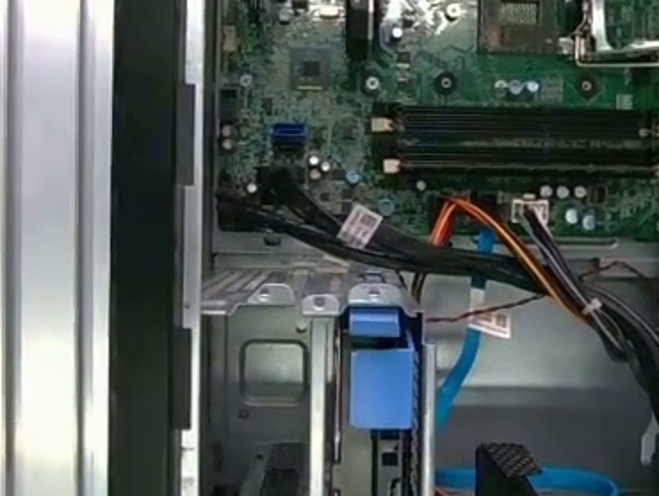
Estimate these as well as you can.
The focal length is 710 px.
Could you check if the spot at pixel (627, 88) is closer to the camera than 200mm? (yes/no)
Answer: No.
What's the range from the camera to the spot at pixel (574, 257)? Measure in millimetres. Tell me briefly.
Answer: Around 378mm.
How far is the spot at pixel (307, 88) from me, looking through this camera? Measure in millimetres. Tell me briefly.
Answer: Approximately 369mm.
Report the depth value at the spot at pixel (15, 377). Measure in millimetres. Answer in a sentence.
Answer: It's roughly 405mm from the lens.
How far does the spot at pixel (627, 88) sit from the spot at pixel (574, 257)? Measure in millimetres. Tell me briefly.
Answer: ~95mm
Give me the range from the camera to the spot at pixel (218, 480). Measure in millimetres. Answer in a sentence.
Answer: Its depth is about 392mm.
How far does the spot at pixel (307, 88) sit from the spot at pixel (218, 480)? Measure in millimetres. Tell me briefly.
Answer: Approximately 216mm.
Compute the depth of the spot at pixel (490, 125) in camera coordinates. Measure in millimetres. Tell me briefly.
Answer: Close to 363mm.
